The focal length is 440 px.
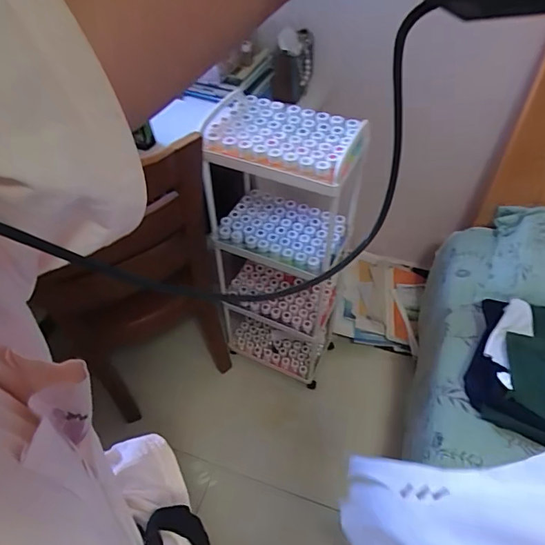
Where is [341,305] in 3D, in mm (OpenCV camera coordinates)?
(237, 115, 1519)

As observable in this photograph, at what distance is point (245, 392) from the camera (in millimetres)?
1442

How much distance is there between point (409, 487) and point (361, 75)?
2.721 ft

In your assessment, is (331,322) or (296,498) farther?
(331,322)

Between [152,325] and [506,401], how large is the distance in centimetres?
85.2

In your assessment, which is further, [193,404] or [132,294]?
[193,404]

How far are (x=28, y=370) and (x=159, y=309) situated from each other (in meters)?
0.92

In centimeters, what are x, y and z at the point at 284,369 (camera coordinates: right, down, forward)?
(3.9, 31.4, 143.7)

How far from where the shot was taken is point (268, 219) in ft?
3.63

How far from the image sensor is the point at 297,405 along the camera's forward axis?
1401 millimetres

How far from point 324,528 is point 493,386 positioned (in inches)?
25.53

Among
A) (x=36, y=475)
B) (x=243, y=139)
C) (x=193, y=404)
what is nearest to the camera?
(x=36, y=475)

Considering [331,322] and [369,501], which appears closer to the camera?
[369,501]

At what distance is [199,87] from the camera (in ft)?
3.56

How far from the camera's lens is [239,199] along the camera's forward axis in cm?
114.3

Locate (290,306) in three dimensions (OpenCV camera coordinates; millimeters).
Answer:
(49, 96, 1247)

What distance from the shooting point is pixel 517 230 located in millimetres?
1177

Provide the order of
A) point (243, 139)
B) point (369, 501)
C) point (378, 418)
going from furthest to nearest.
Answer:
point (378, 418) → point (243, 139) → point (369, 501)

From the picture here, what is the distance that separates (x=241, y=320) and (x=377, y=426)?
0.55 metres

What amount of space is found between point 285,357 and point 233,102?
825 mm

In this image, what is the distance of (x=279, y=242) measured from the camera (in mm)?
1070

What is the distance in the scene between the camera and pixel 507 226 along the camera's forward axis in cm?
120.4

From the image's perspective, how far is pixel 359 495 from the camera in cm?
79.0
